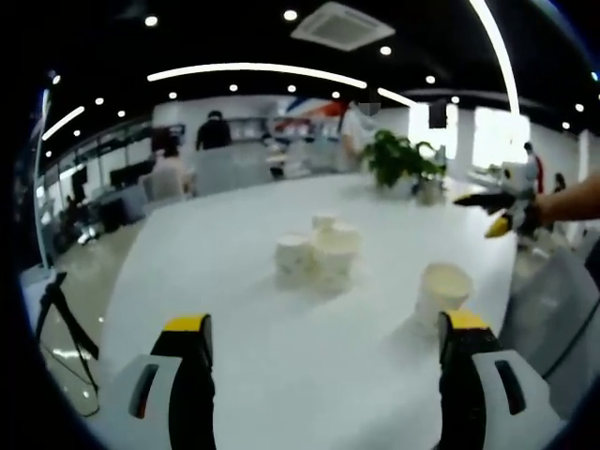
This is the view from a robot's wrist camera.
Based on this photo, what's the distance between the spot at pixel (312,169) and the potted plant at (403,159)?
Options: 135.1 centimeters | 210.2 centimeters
210.2 centimeters
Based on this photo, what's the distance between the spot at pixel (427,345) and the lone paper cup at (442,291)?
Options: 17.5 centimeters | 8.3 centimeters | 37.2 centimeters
8.3 centimeters
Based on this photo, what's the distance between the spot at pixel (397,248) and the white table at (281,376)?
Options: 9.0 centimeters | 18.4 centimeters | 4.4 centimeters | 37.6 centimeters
37.6 centimeters
